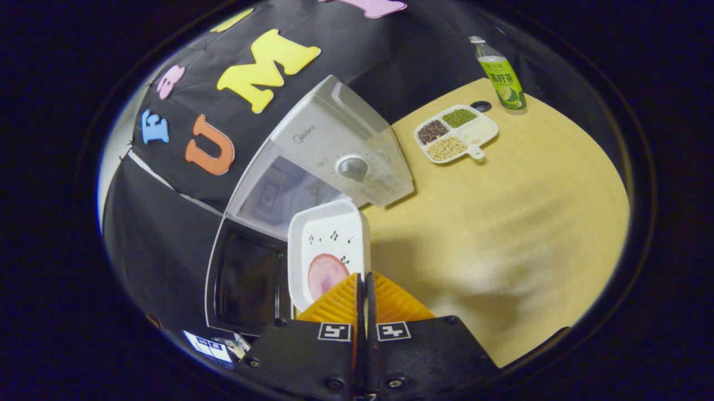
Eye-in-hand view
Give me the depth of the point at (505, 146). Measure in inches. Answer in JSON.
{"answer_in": 8.2}
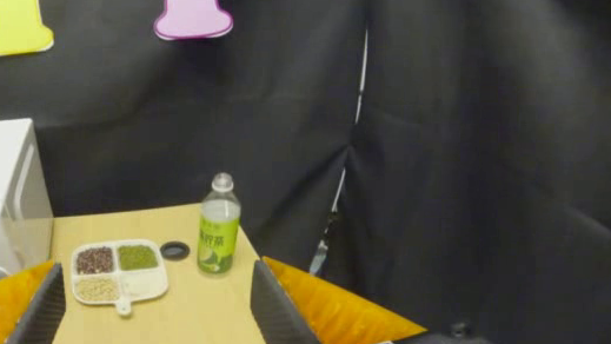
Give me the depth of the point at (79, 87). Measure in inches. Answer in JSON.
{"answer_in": 25.4}
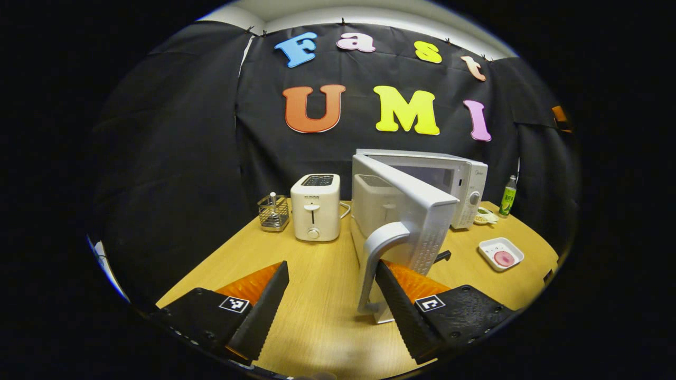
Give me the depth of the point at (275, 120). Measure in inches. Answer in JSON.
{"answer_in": 28.7}
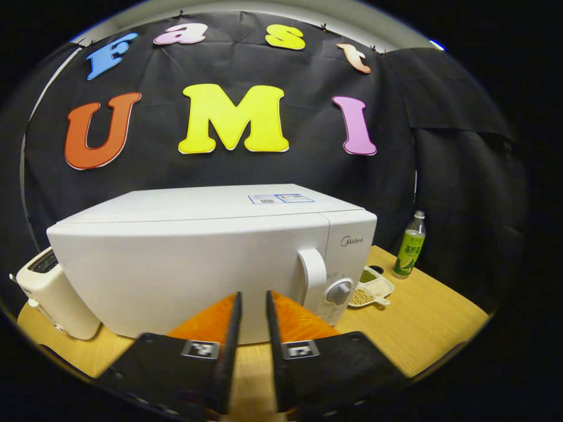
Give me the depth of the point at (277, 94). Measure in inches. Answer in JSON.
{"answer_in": 21.3}
